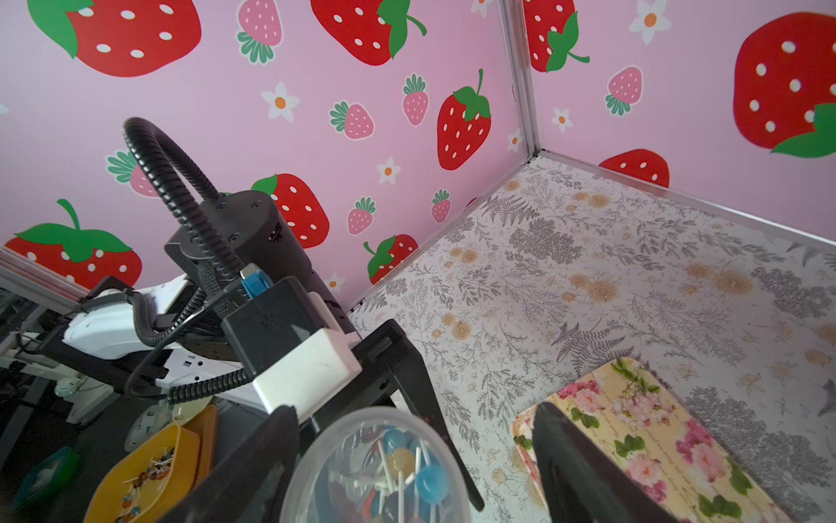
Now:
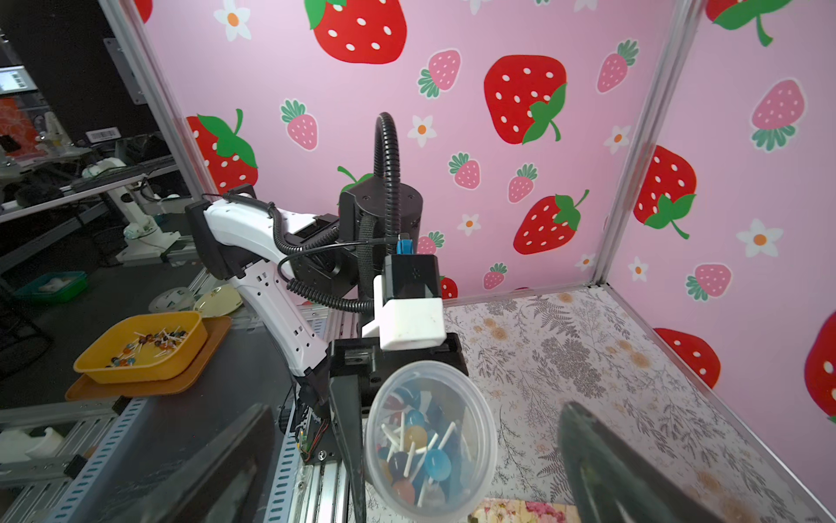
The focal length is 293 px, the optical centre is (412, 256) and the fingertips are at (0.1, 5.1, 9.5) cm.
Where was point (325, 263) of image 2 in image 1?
[213, 328]
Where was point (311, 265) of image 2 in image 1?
[197, 340]
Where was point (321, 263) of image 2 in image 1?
[208, 331]
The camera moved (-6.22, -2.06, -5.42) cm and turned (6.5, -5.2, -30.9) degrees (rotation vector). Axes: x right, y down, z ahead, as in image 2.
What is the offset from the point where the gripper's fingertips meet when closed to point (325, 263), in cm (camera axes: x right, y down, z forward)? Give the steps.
Same point in image 1: (213, 328)
Lens distortion: small
With the camera's turn undone = (213, 328) rotated by (-6.5, 5.2, 30.9) degrees = (230, 255)
Disparity in x = 230 - 325 = -95 px
Pixels from centre = 230 - 412 = -182 px
Depth = (focal length * move right - pixels from centre * move ahead) / disparity = (293 * (-6.22) - (-182) * (-5.42)) / (-95) = (-1822.46 - 986.44) / (-95) = -2808.9 / (-95) = 29.6 cm
Right of the camera = (x - centre x) * depth / focal length = (325 - 412) * 29.6 / 293 = -8.8 cm
Down from the camera = (y - centre y) * depth / focal length = (263 - 256) * 29.6 / 293 = 0.7 cm
Offset = (right, down, depth) - fingertips = (-8.8, 0.7, 29.6) - (0.1, 5.1, 9.5) = (-8.9, -4.4, 20.1) cm
Between the fingers? no
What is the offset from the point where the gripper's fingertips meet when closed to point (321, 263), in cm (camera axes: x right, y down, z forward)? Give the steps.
Same point in image 1: (208, 331)
Lens distortion: small
With the camera's turn undone = (208, 331) rotated by (-6.5, 5.2, 30.9) degrees = (225, 255)
Disparity in x = 225 - 321 = -96 px
Pixels from centre = 225 - 412 = -187 px
Depth = (focal length * move right - pixels from centre * move ahead) / disparity = (293 * (-6.22) - (-187) * (-5.42)) / (-96) = (-1822.46 - 1013.54) / (-96) = -2836 / (-96) = 29.5 cm
Right of the camera = (x - centre x) * depth / focal length = (321 - 412) * 29.5 / 293 = -9.2 cm
Down from the camera = (y - centre y) * depth / focal length = (263 - 256) * 29.5 / 293 = 0.7 cm
Offset = (right, down, depth) - fingertips = (-9.2, 0.7, 29.5) - (0.1, 5.1, 9.5) = (-9.3, -4.4, 20.0) cm
Between the fingers? no
